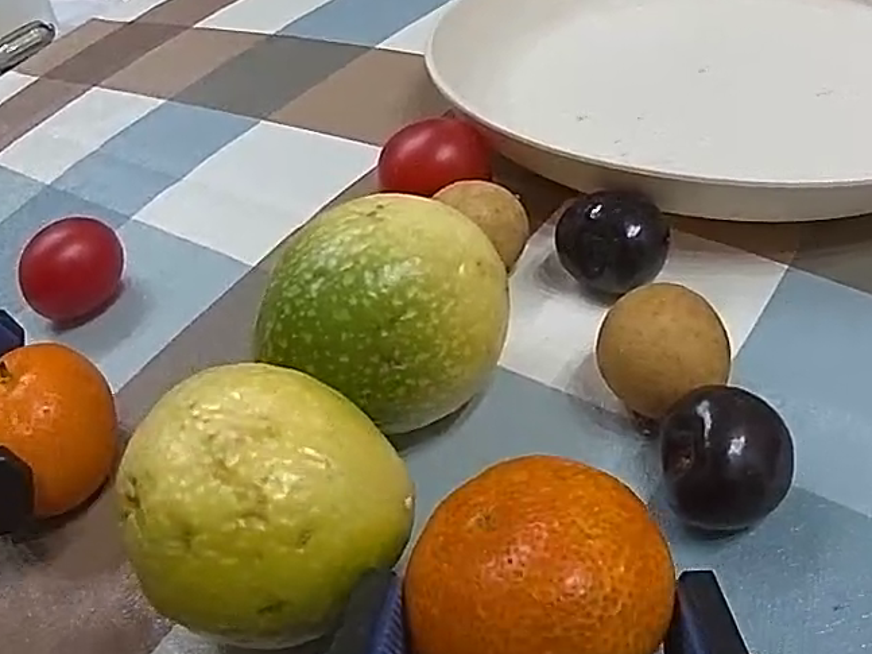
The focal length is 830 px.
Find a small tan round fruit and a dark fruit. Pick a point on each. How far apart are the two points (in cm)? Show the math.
Small tan round fruit: pixel (666, 343), depth ≈ 17.6 cm
Dark fruit: pixel (725, 445), depth ≈ 16.1 cm
Offset across the image ≈ 2.3 cm
Depth offset = 17.6 − 16.1 = 1.5 cm
Straight-line distance = √(offset across the image² + depth offset²) = √(2.3² + 1.5²) = 2.7 cm
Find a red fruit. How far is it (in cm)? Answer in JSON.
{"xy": [74, 263], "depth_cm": 22.3}
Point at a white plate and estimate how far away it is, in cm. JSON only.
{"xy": [710, 74], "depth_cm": 30.0}
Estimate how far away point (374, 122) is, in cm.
30.1
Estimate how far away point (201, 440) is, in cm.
12.9
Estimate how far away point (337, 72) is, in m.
0.337
